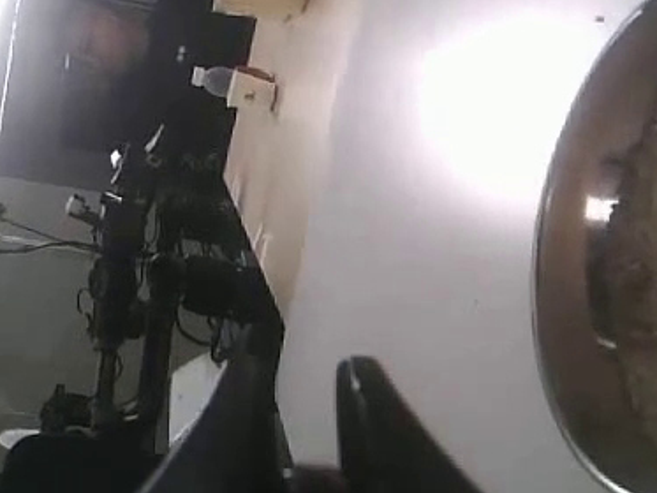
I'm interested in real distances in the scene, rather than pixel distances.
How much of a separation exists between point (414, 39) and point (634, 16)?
1.695ft

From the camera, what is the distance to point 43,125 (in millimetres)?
3929

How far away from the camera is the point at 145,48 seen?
3.875 metres

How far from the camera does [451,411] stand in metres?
0.536

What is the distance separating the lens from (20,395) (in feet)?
11.882

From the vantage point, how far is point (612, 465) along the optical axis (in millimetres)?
248

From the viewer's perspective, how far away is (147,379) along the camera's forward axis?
6.175 ft

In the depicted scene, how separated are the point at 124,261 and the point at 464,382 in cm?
143.1

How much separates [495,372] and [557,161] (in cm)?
20.8

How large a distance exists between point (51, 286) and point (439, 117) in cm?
312.3

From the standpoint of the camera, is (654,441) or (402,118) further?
(402,118)

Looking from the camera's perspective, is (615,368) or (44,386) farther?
(44,386)

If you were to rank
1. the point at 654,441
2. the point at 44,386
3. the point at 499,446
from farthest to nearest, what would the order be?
the point at 44,386 > the point at 499,446 > the point at 654,441

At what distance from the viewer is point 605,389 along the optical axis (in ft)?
0.909

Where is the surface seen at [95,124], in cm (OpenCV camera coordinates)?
(-107.5, -56.6, 394.0)

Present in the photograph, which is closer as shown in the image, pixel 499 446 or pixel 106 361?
pixel 499 446

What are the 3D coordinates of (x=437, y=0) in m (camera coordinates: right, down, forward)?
(0.091, -0.204, 0.720)

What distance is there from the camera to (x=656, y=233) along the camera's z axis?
0.278 meters

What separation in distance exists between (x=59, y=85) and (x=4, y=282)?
3.203 feet

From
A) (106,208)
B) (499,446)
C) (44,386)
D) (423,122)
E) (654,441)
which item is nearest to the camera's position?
(654,441)

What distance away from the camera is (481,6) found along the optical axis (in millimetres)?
611

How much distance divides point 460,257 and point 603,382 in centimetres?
28.7

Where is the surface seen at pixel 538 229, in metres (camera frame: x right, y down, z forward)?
(0.072, -0.006, 0.305)
